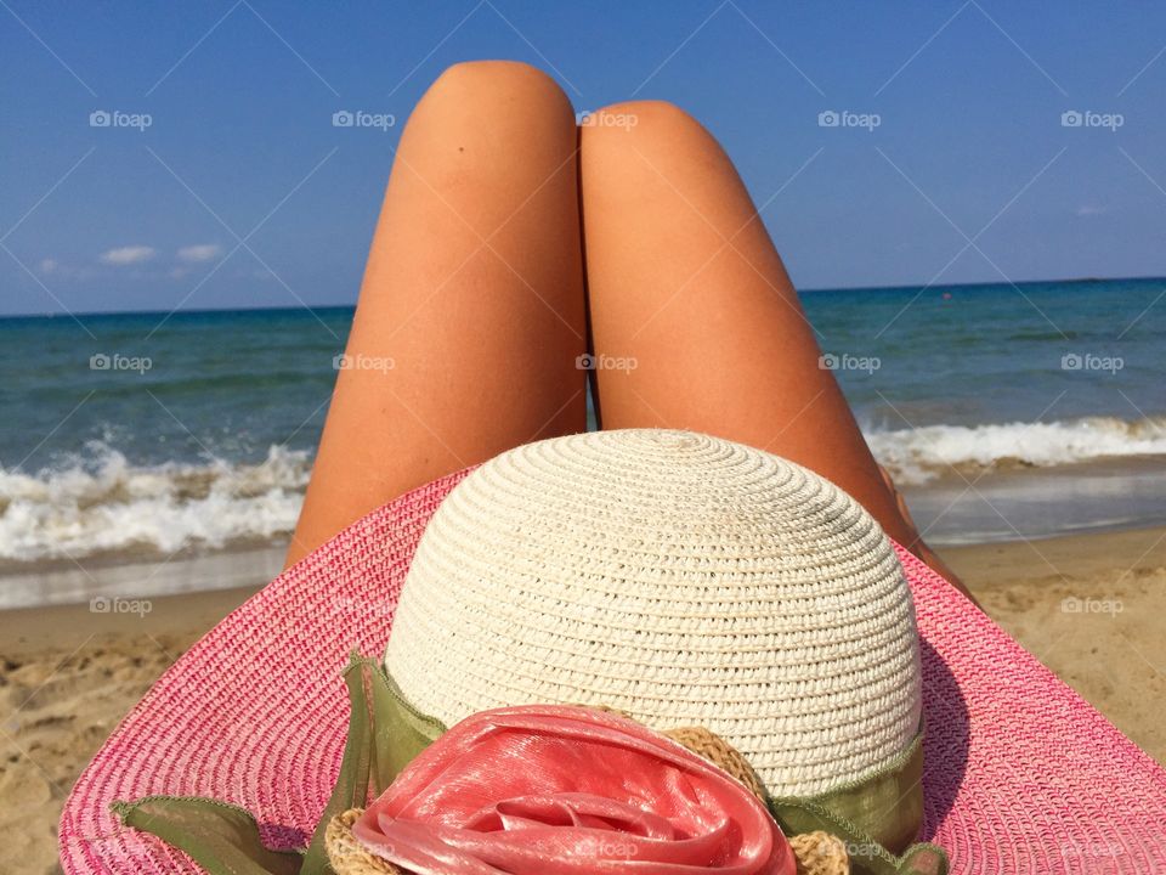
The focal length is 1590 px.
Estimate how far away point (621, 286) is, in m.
0.78
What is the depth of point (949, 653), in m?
0.67
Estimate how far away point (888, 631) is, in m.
0.56
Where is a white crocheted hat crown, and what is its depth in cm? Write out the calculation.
Location: (669, 600)
Endpoints: (418, 553), (917, 648)
Span in pixels = sqrt((917 - 418)^2 + (648 - 553)^2) = 508 px
Physical span ≈ 17.5 cm
Distance from the camera = focal length * physical span / span in pixels = 1590 * 17.5 / 508 = 54.8 cm
